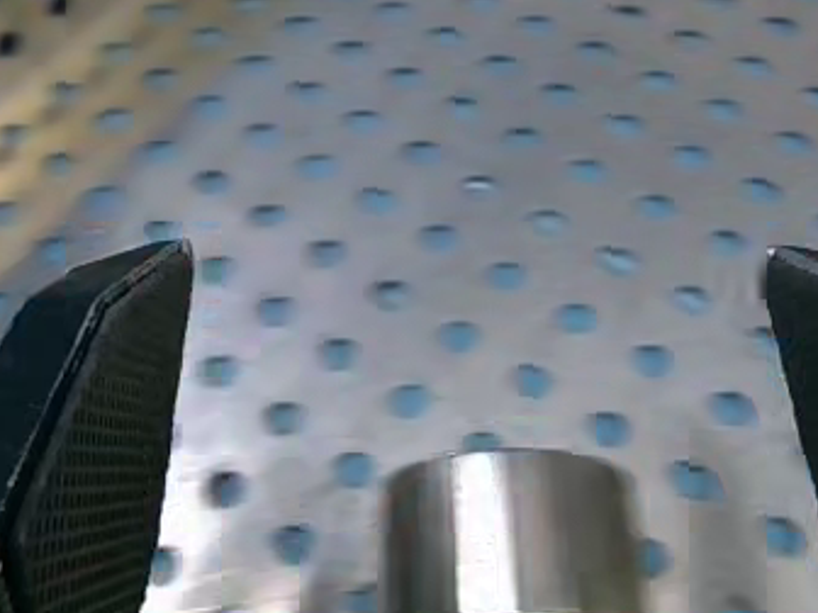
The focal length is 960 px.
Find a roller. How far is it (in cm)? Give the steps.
Position in the image: (512, 560)
Opposite edges: (380, 584), (640, 571)
Size in the image = √((640 − 380)² + (584 − 571)²) = 260 px
True size ≈ 3.6 cm
Distance from the camera = focal length × true size / size in the image = 960 × 3.6 / 260 = 13.3 cm
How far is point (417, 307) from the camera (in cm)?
17.9
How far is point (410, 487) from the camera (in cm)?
14.0
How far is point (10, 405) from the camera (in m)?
0.068
